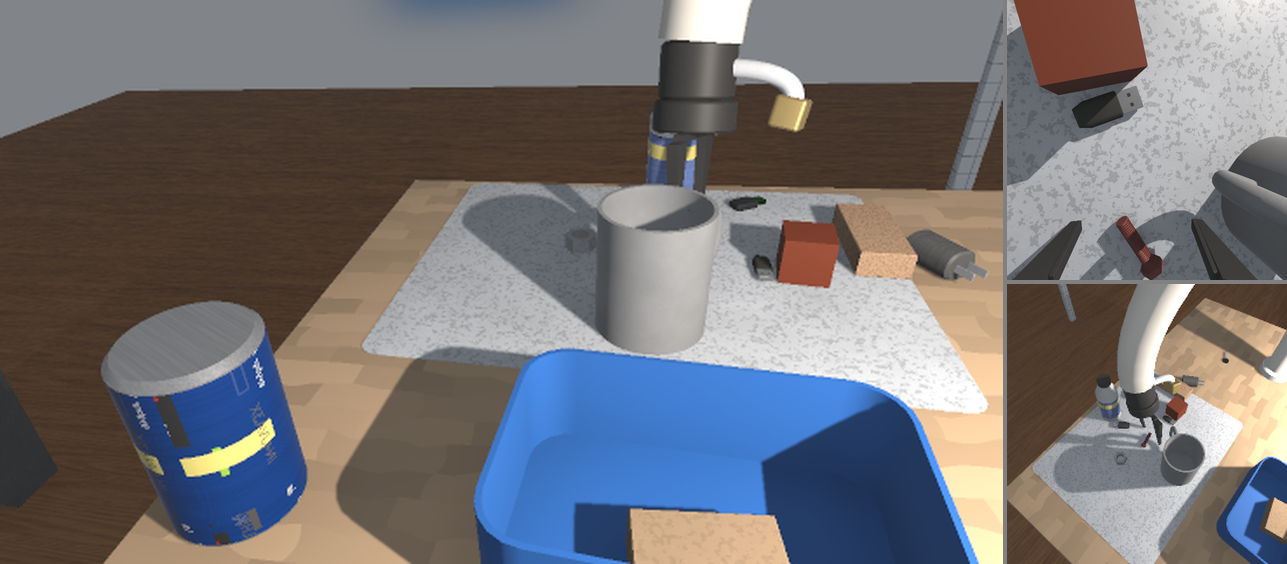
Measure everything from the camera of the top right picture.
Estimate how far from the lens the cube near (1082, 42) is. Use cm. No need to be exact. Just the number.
7
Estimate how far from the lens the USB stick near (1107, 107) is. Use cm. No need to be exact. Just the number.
11
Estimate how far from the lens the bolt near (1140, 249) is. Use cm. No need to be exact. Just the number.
12
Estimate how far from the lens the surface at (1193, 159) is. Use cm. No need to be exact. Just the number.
13
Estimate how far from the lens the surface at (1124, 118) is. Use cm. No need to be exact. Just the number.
12
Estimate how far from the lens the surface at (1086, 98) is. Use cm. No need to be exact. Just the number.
11
